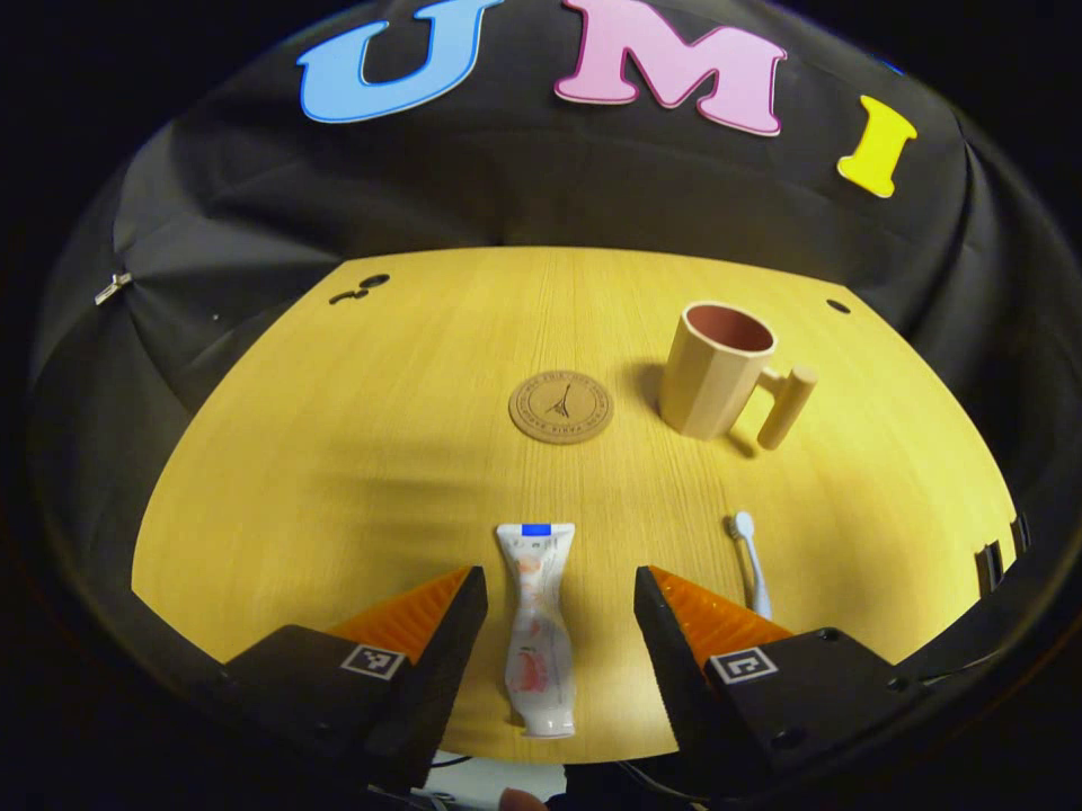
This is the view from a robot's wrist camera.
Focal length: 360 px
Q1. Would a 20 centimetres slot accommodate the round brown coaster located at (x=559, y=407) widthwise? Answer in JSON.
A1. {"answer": true}

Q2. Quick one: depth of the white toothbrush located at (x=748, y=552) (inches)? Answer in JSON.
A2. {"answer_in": 8.3}

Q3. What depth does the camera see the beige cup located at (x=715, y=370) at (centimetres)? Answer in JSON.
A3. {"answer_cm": 23.5}

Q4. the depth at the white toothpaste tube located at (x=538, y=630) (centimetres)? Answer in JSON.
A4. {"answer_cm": 17.1}

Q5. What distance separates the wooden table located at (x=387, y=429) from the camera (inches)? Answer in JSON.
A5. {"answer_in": 11.2}

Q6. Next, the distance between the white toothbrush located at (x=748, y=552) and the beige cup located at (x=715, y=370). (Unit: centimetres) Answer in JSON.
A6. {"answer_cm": 14.8}

